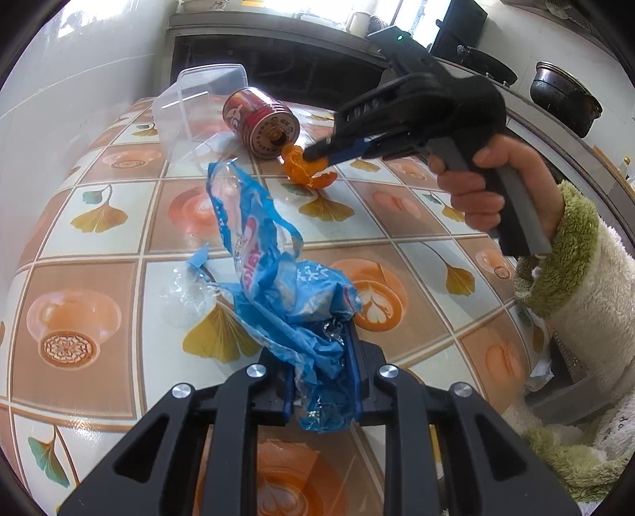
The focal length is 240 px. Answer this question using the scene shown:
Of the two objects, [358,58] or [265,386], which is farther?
[358,58]

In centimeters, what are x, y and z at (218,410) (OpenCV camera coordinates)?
(-2.8, 4.1, 5.8)

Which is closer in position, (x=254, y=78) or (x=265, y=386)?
(x=265, y=386)

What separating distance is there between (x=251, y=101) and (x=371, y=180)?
0.574ft

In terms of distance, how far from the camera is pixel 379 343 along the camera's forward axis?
0.14 meters

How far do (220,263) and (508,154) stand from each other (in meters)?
0.21

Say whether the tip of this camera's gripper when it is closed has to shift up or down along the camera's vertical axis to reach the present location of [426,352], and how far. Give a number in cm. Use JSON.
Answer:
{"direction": "down", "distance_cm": 2.1}

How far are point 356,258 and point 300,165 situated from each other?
105 mm

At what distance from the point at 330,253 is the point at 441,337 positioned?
4.05 inches

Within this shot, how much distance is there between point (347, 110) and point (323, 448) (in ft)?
0.66

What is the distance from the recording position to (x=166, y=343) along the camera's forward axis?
0.10 metres

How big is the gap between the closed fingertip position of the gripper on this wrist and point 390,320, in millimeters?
54

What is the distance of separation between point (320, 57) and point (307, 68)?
0.327 feet

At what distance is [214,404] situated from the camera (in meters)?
0.07

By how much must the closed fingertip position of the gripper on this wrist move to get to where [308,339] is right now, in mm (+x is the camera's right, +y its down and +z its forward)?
(-3, -7, -39)

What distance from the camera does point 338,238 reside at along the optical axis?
0.638 ft

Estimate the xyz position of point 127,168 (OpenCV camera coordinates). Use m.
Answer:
(-0.200, -0.104, 0.185)

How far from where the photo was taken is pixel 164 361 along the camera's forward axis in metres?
0.10

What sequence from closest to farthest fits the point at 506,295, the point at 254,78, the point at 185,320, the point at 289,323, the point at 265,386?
1. the point at 265,386
2. the point at 289,323
3. the point at 185,320
4. the point at 506,295
5. the point at 254,78

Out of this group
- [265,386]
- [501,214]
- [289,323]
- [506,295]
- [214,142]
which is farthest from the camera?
[214,142]

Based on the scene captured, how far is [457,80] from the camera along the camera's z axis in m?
0.10

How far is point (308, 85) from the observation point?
1.15 metres

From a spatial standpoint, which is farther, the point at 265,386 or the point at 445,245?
the point at 445,245

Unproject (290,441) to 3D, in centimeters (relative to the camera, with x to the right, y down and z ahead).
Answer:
(-1.3, 8.1, 9.2)

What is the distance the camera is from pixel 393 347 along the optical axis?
140mm

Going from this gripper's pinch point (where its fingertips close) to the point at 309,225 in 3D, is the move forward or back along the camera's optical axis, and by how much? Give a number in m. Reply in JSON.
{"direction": "forward", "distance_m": 0.066}

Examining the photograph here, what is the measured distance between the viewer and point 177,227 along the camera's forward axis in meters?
0.16
